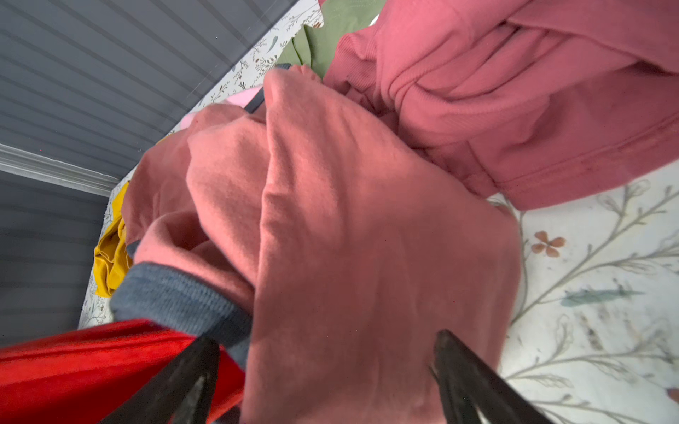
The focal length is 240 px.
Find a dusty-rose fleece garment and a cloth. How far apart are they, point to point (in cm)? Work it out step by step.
Dusty-rose fleece garment: at (309, 218), depth ≈ 10.8 cm
Cloth: at (529, 93), depth ≈ 11.8 cm
Gap in the image plane ≈ 12.3 cm
Depth gap = 11.8 - 10.8 = 1.0 cm
Straight-line distance = √(gap in the image plane² + depth gap²) = √(12.3² + 1.0²) = 12.3 cm
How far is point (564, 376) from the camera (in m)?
0.12
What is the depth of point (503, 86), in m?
0.12
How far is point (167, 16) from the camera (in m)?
0.40
